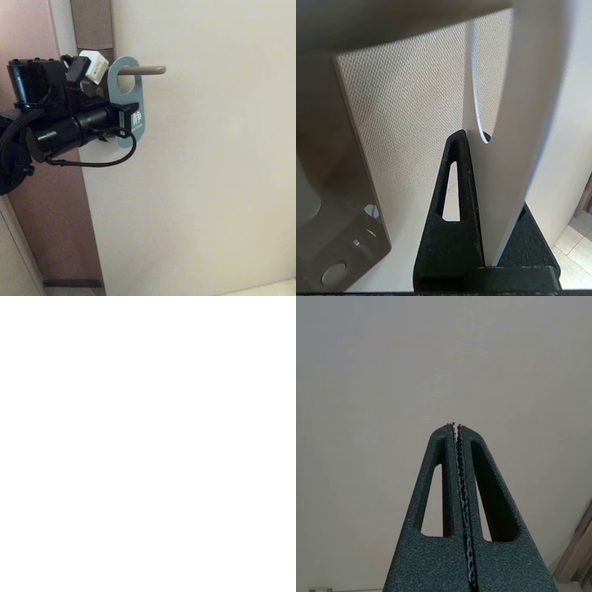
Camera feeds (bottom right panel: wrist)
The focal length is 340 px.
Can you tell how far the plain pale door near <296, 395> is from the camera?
about 496 millimetres
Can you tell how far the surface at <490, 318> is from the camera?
about 470 millimetres
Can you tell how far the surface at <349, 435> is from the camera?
about 547 millimetres
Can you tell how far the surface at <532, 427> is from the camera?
about 586 millimetres
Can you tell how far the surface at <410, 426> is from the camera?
about 553 millimetres
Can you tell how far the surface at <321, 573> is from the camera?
about 757 millimetres
